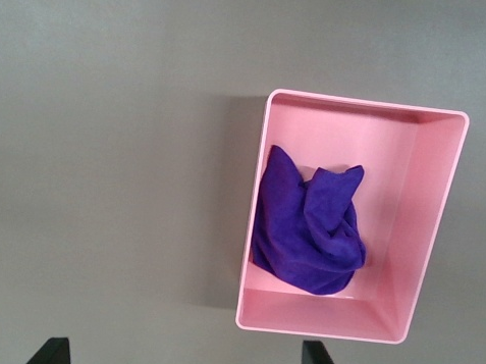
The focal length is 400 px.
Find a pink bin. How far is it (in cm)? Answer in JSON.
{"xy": [408, 147], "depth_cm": 57.8}
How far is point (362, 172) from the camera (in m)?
0.559
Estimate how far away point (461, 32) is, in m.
0.529
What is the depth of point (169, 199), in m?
0.600
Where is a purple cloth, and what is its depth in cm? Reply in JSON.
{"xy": [308, 244], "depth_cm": 58.9}
